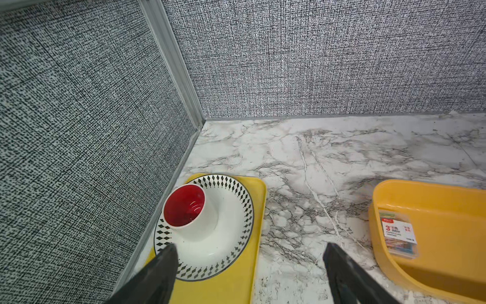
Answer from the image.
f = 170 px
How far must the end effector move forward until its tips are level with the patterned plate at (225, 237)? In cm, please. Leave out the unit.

16.9

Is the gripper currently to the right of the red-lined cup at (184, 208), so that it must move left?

Yes.

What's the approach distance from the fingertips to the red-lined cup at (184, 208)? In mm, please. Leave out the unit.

197

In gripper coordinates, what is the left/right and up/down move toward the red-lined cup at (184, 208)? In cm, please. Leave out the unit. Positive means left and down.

(12.9, 15.6)

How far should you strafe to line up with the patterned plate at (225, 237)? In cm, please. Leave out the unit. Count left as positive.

4.4

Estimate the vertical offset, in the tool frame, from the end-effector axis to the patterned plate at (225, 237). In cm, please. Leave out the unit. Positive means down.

20.1

